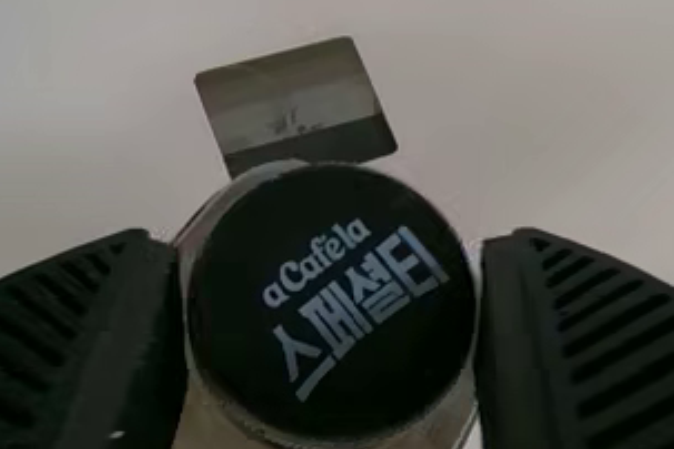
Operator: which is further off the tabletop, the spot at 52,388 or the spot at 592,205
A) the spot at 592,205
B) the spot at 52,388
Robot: B)
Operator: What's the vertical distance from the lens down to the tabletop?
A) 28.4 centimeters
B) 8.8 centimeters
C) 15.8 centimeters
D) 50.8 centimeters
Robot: A)
